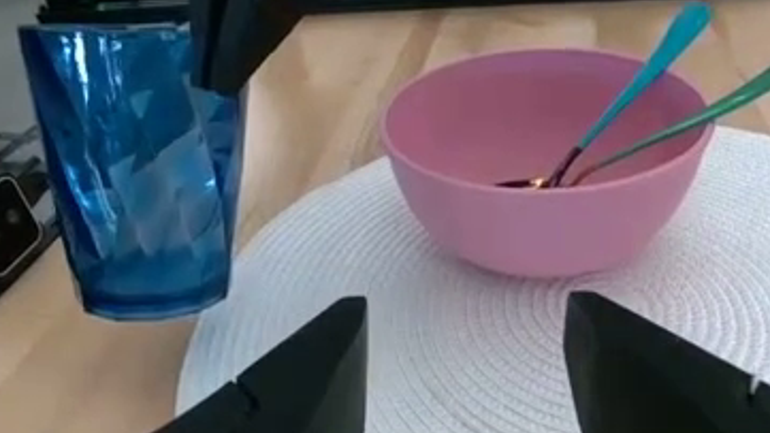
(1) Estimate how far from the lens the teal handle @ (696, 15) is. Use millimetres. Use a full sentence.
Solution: The distance between the lens and the teal handle @ (696, 15) is 338 mm.
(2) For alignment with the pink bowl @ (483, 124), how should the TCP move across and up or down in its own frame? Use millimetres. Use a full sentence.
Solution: The alignment correction needed for the pink bowl @ (483, 124) in the end effector's frame is 36 mm right and 37 mm down.
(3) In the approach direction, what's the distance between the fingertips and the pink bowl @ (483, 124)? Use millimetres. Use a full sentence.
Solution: Ignoring sideways offset, the pink bowl @ (483, 124) is ahead of the fingertips along the gripper's pointing direction by 273 mm.
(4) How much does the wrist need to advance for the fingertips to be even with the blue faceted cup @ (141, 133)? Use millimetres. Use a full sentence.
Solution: Looking down the gripper's axis, the fingertips are behind the blue faceted cup @ (141, 133) by 151 mm.
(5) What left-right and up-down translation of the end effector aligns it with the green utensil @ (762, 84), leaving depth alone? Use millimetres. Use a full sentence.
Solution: To face the green utensil @ (762, 84) head-on, the hand should translate 133 mm right and 4 mm up.
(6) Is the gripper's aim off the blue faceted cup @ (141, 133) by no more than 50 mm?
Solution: No.
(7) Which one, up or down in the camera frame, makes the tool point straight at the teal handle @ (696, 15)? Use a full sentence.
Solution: To line up on the teal handle @ (696, 15), the camera view shows the gripper should go up.
